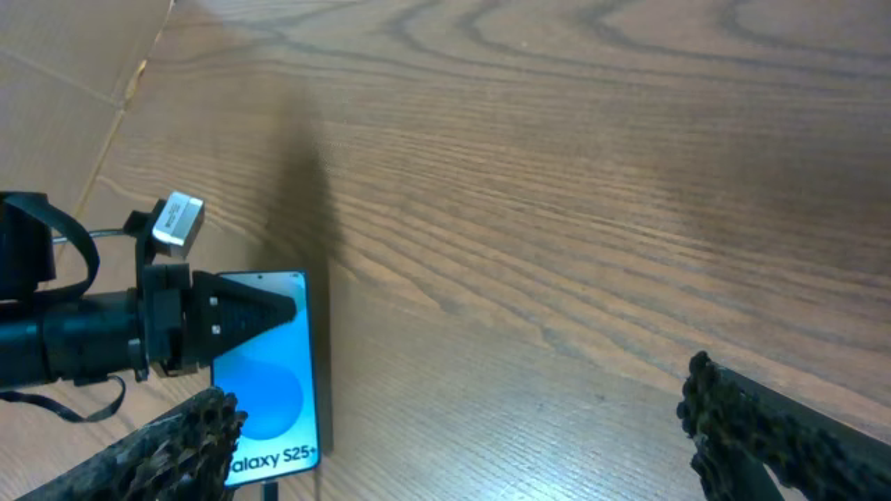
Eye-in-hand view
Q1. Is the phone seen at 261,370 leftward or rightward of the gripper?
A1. left

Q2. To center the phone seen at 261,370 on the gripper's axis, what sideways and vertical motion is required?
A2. 0.139 metres to the left, then 0.157 metres down

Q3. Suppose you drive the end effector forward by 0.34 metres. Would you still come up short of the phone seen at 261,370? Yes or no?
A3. no

